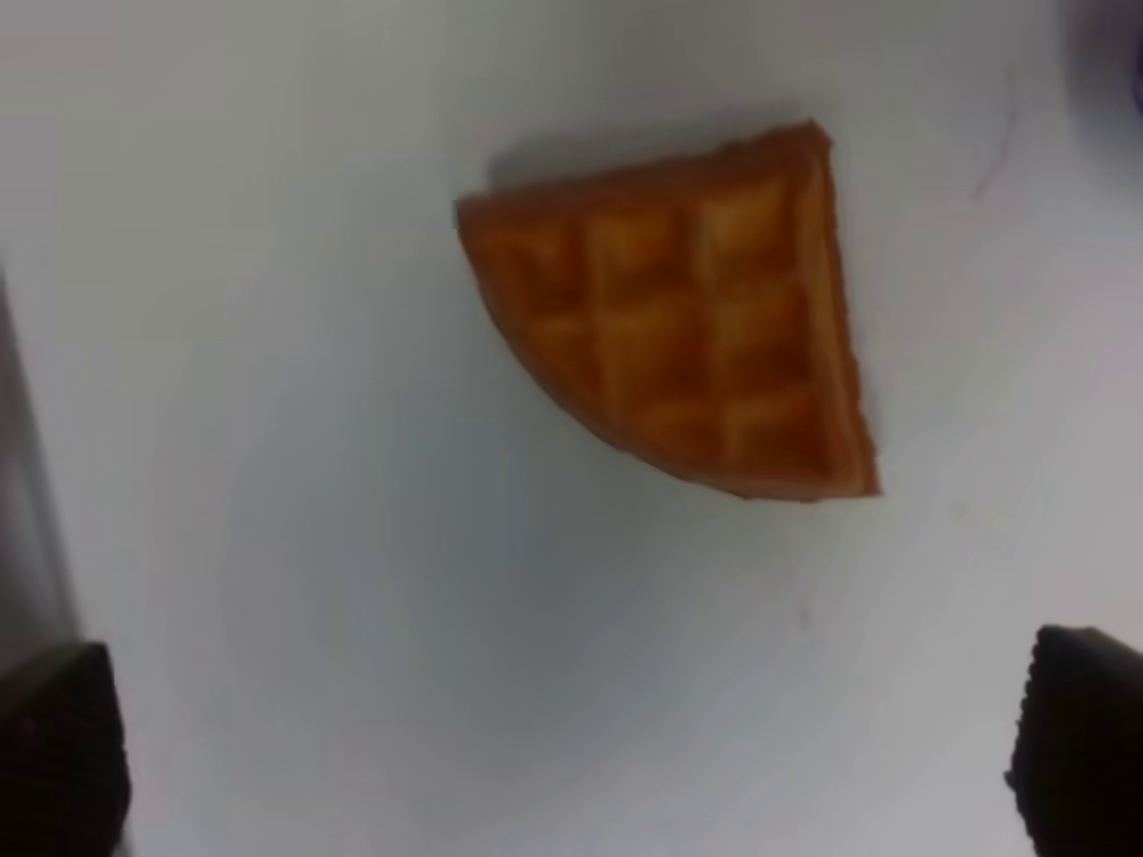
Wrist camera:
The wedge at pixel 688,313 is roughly 7.2 cm across.
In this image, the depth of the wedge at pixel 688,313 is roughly 23.1 cm.
